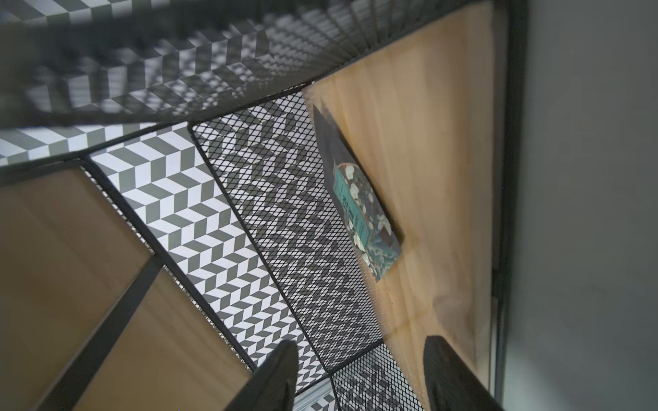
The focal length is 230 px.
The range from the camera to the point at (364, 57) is 81 mm.
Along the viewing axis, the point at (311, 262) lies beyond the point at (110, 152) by 180 mm.
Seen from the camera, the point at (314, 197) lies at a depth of 429 mm.
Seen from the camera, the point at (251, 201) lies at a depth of 396 mm.
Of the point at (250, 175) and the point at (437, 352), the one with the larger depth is the point at (250, 175).
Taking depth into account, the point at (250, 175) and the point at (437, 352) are 365 mm apart.
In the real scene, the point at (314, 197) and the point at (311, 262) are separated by 134 mm, point to point.
